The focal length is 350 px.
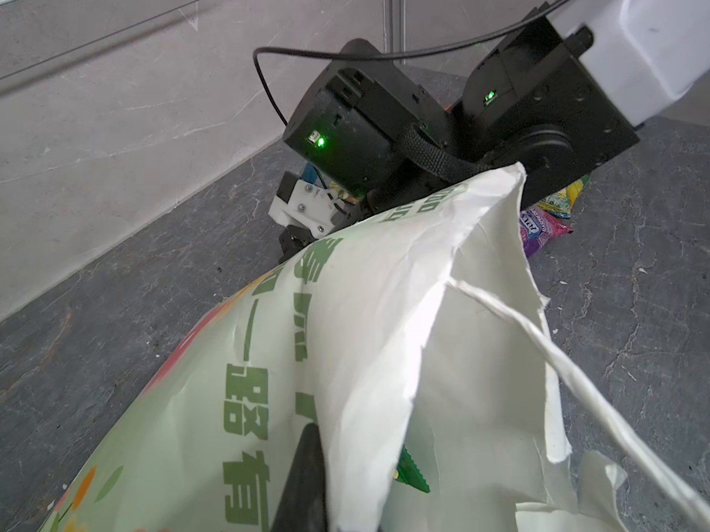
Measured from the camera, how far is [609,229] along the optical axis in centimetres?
42.5

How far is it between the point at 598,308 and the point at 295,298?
0.355 metres

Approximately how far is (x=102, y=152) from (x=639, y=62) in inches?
22.36

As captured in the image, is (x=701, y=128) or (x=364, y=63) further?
(x=701, y=128)

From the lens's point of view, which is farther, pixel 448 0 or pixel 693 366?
pixel 448 0

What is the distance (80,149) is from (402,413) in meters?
0.555

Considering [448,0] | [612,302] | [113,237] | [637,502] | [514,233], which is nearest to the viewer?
[514,233]

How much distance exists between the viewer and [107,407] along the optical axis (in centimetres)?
34.4

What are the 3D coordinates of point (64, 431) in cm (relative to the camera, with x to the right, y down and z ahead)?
(-28.9, 15.3, 33.2)

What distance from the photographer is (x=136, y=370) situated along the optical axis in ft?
1.202

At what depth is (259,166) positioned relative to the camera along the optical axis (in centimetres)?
58.3

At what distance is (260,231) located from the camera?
0.482m

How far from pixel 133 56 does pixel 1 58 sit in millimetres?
139

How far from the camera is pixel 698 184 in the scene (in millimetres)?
457

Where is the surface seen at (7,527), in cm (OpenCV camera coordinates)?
(-29.7, 20.8, 28.7)

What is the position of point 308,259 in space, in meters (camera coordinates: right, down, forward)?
(-0.017, -0.003, 0.124)

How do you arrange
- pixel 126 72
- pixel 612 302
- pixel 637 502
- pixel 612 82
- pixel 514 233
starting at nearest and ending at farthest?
1. pixel 514 233
2. pixel 612 82
3. pixel 637 502
4. pixel 612 302
5. pixel 126 72

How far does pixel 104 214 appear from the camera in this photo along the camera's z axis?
1.610 ft

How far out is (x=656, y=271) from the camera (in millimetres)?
386

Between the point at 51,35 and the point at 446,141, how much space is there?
0.477 metres

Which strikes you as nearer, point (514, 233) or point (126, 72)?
point (514, 233)

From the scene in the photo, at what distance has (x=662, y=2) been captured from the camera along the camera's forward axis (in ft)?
0.485

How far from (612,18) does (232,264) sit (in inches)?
16.26
